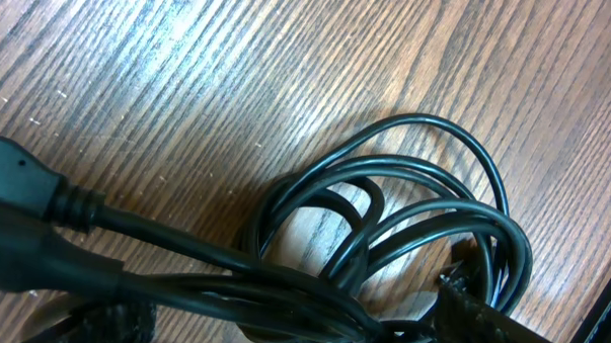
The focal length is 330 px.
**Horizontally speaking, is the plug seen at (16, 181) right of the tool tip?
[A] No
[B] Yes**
A

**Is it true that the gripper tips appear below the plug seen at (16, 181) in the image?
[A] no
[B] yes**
B

